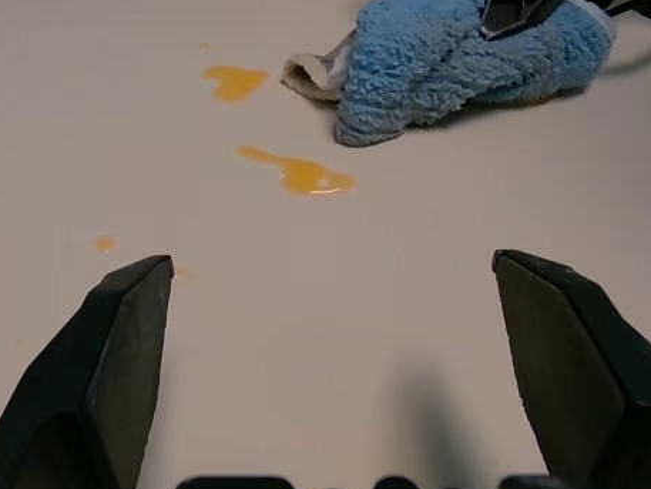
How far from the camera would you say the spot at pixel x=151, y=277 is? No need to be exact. Approx. 0.11 m.
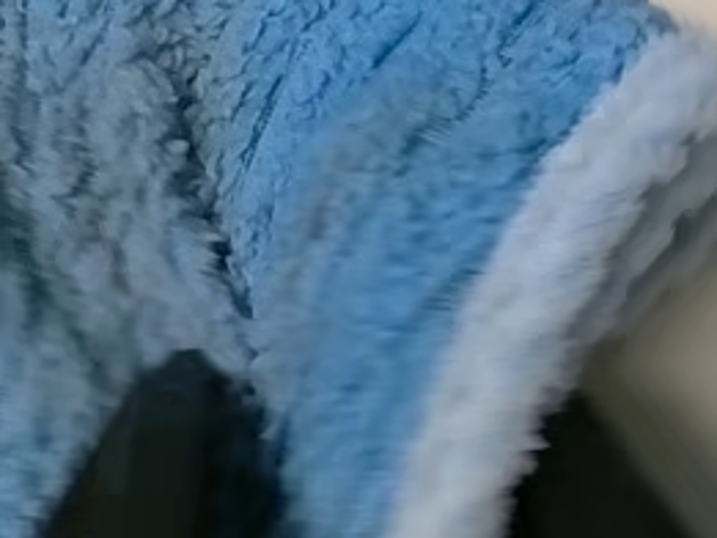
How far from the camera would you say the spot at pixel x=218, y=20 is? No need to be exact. Approx. 0.14 m.
